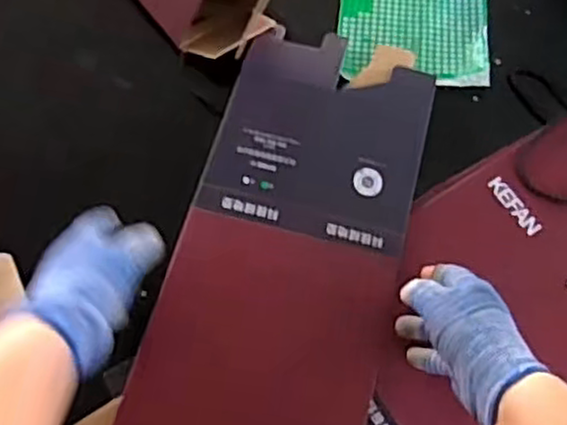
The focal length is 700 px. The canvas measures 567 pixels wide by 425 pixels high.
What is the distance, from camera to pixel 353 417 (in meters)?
0.597

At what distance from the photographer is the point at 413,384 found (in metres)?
0.611

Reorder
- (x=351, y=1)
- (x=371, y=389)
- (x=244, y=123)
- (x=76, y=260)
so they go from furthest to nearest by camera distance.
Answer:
(x=351, y=1)
(x=244, y=123)
(x=371, y=389)
(x=76, y=260)

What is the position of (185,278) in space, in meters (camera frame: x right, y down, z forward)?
(-0.082, 0.054, 0.626)

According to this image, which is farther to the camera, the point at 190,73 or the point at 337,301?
the point at 190,73

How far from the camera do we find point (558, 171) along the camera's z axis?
643mm

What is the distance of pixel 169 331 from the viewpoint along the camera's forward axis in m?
0.615

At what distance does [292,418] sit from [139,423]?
0.394 ft

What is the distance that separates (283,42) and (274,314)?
273 mm

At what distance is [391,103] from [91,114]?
29.7cm

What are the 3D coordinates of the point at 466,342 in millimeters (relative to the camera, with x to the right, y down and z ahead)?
(127, 88, 489)

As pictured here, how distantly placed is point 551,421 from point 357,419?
191 millimetres

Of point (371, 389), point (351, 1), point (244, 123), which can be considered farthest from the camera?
point (351, 1)

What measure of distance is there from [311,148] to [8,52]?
35.4 centimetres

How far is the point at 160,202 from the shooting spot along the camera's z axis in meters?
0.693

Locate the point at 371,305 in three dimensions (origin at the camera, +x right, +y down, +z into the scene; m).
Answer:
(0.079, 0.079, 0.622)

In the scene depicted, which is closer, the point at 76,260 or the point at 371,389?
the point at 76,260

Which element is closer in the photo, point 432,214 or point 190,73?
point 432,214

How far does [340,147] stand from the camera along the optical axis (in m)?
0.671

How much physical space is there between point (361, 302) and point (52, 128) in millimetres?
338

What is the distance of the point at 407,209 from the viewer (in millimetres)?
650

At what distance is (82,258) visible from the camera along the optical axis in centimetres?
51.1

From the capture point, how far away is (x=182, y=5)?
2.248 ft
